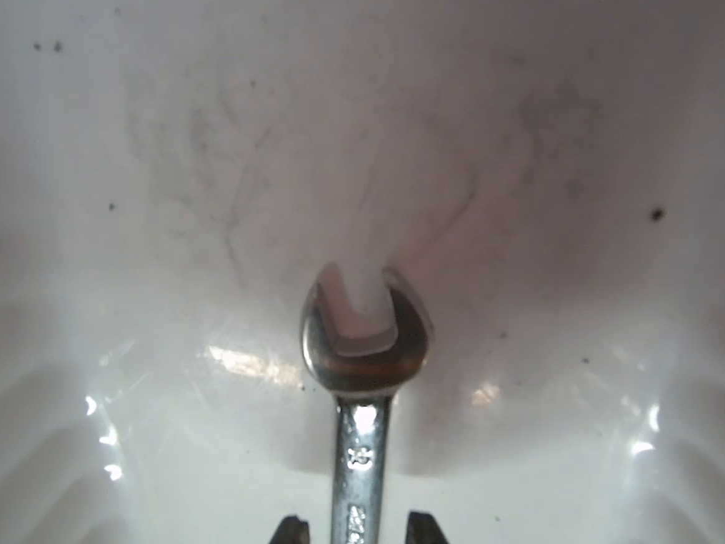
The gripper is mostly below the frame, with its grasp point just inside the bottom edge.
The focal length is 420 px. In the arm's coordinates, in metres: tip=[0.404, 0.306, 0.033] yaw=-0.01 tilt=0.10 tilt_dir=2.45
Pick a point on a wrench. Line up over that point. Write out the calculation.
Wrench: pixel (360, 486)
Spot straight below the gripper: (359, 484)
Offset right in the image: about 0.001 m
Offset up in the image: about 0.000 m
Image right, in the arm's axes = (cos(yaw), sin(yaw)) = (cos(-0.01), sin(-0.01)) = (1.000, -0.010)
Image up, in the arm's axes = (-sin(yaw), cos(yaw)) = (0.010, 1.000)
Move = offset right * image right + offset up * image up = 0.001 * (1.000, -0.010) + 0.000 * (0.010, 1.000) = (0.001, 0.000) m
New position = tip + move = (0.404, 0.306) + (0.001, 0.000) = (0.405, 0.306) m
Length of the move = sqrt(0.001^2 + 0.000^2) = 0.001 m
Lined up before moving (within 0.02 m)? 0.001 < 0.02, so yes
